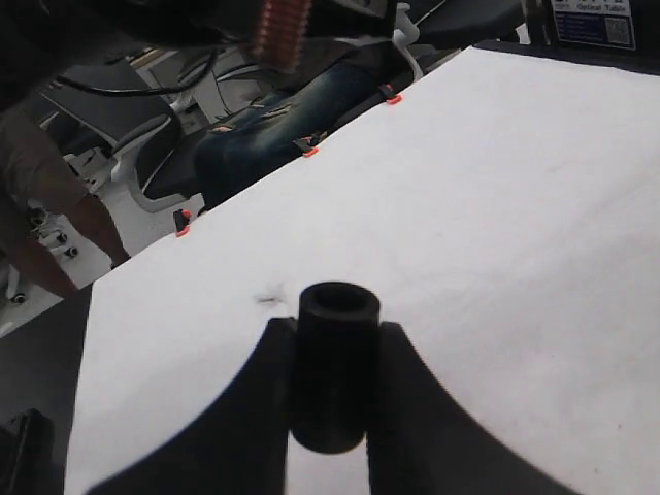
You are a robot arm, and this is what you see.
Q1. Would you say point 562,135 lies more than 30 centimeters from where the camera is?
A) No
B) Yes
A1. B) Yes

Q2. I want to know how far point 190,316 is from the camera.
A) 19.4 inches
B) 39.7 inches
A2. A) 19.4 inches

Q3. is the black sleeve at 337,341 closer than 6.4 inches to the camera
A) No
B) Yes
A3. B) Yes

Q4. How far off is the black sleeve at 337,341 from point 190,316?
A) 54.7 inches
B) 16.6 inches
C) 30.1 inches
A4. B) 16.6 inches

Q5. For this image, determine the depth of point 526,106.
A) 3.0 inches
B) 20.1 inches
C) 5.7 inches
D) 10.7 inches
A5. B) 20.1 inches

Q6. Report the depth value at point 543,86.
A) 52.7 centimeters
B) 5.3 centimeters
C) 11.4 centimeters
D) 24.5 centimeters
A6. A) 52.7 centimeters

